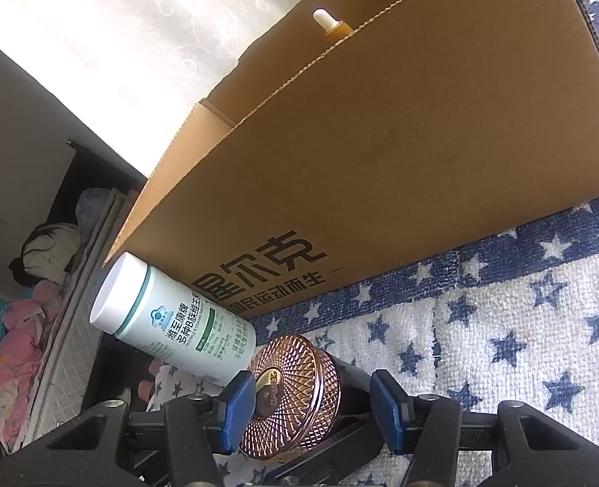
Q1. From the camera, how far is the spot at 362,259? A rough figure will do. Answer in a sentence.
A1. Looking through the camera, the spot at 362,259 is about 18 centimeters away.

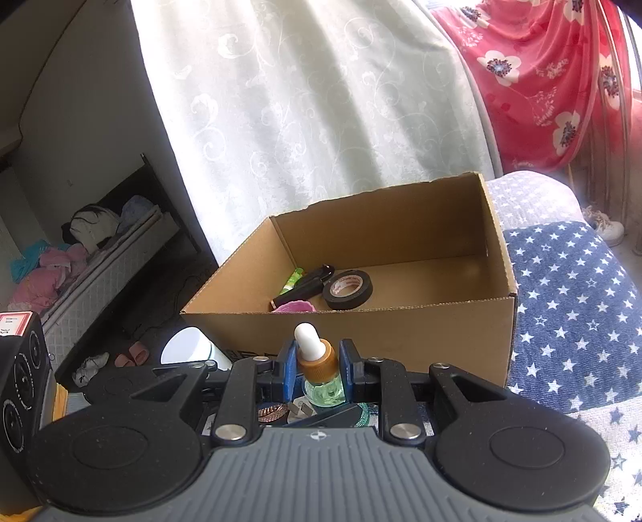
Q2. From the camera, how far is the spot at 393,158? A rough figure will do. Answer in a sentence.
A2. Looking through the camera, the spot at 393,158 is about 95 centimeters away.

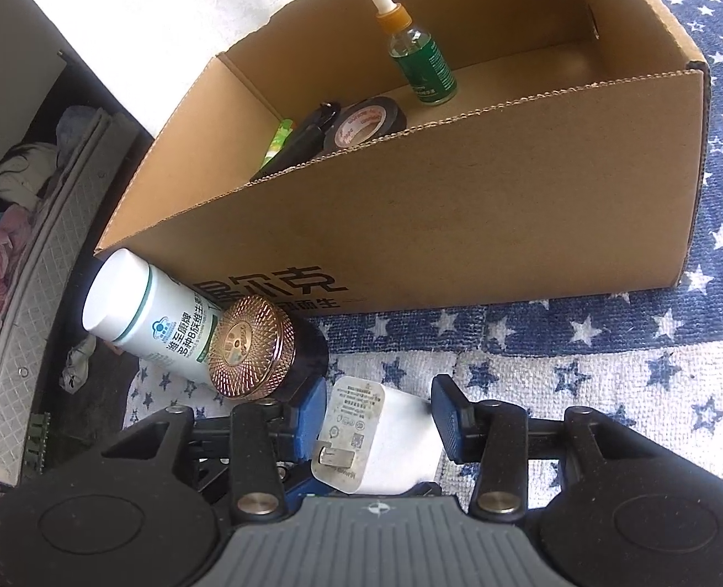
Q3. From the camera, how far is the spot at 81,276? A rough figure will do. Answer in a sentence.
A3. Looking through the camera, the spot at 81,276 is about 152 centimeters away.

